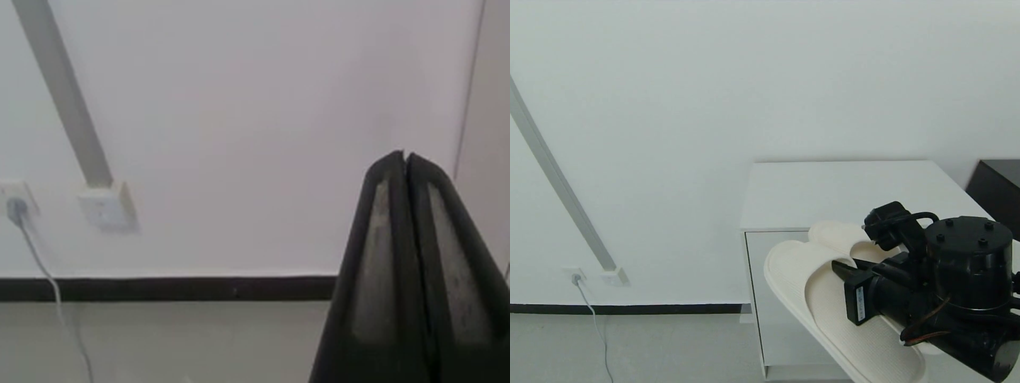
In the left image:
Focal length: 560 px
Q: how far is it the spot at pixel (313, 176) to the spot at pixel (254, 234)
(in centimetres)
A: 16.5 centimetres.
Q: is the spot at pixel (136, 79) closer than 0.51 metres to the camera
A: Nope.
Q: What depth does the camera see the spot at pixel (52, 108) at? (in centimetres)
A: 82.8 centimetres.
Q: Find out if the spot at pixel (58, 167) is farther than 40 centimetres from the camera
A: Yep.
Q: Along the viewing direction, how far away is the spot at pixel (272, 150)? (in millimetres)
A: 832 millimetres.
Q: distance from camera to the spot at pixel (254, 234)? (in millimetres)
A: 958 millimetres.
